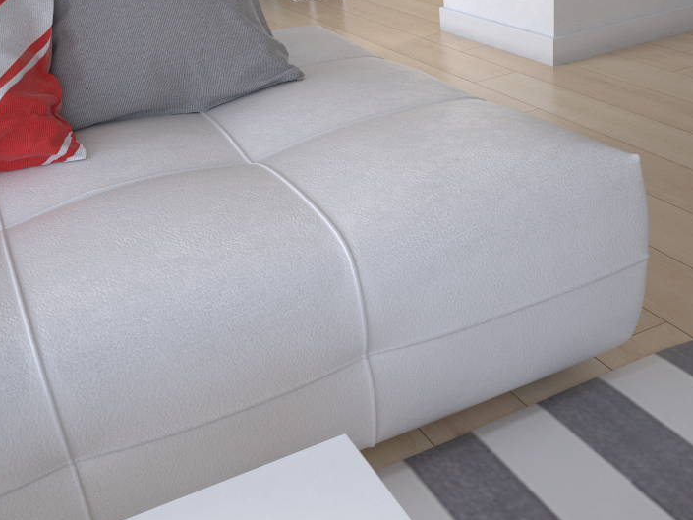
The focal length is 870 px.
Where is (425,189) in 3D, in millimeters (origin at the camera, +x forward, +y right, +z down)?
(1248, 113, -101)

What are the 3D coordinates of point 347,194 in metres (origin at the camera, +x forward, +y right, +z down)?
(1.26, 0.00, -0.10)

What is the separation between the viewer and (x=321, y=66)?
6.09ft

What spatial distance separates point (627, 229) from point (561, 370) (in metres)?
0.26

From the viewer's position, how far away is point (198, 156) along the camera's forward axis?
149 centimetres

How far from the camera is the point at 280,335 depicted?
3.73 ft

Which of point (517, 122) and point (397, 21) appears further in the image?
point (397, 21)

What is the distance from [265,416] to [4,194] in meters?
0.61

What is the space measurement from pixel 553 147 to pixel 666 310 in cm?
53

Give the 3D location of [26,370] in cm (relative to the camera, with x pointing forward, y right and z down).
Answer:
(102, -38, 13)

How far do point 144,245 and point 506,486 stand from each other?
2.05 feet

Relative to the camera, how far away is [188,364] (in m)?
1.09

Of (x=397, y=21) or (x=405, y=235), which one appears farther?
(x=397, y=21)

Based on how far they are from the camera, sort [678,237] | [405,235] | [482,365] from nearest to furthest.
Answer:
[405,235]
[482,365]
[678,237]

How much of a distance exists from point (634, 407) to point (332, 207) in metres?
0.60

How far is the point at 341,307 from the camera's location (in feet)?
3.82

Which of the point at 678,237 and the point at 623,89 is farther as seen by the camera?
the point at 623,89

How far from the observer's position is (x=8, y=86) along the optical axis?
1429 mm

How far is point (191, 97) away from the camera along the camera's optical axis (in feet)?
5.51

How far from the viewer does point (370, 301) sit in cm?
118

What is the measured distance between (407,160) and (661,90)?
1.74 metres

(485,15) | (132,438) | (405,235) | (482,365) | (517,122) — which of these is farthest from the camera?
(485,15)

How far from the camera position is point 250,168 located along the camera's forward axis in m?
1.40
